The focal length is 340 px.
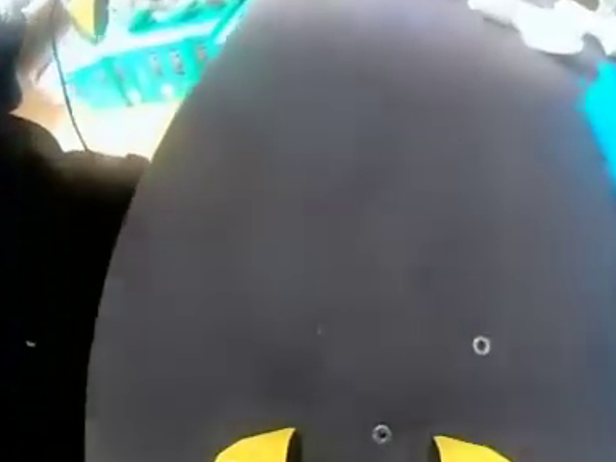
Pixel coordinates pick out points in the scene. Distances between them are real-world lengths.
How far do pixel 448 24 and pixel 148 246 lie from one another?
0.324 m

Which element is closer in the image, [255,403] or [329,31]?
[255,403]

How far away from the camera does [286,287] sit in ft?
0.555

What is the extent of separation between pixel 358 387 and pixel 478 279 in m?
0.085

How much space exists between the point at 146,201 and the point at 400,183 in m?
0.157

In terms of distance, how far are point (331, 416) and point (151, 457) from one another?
10.1cm

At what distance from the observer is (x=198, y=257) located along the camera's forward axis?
181 millimetres

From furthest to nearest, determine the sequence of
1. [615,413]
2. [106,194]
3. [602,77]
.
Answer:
1. [106,194]
2. [602,77]
3. [615,413]

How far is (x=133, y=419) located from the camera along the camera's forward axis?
0.144 meters

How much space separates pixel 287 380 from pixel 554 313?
0.493 ft

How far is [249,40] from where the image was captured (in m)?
0.270

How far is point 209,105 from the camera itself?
234 millimetres

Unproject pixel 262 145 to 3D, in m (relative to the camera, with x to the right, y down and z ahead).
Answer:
(-0.030, -0.055, 0.211)

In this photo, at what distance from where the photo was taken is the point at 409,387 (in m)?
0.142

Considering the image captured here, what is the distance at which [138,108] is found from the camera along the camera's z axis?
4.375 feet

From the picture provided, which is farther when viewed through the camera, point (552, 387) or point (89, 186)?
point (89, 186)

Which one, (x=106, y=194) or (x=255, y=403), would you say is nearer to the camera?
(x=255, y=403)

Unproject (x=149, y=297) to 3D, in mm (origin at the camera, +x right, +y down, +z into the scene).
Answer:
(-89, 33, 173)

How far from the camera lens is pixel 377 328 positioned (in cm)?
15.7

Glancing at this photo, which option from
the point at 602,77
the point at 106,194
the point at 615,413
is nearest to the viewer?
the point at 615,413

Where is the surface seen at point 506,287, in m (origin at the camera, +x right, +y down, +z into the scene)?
(0.106, 0.029, 0.160)

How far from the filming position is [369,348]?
0.152 m

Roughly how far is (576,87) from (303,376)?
0.353m
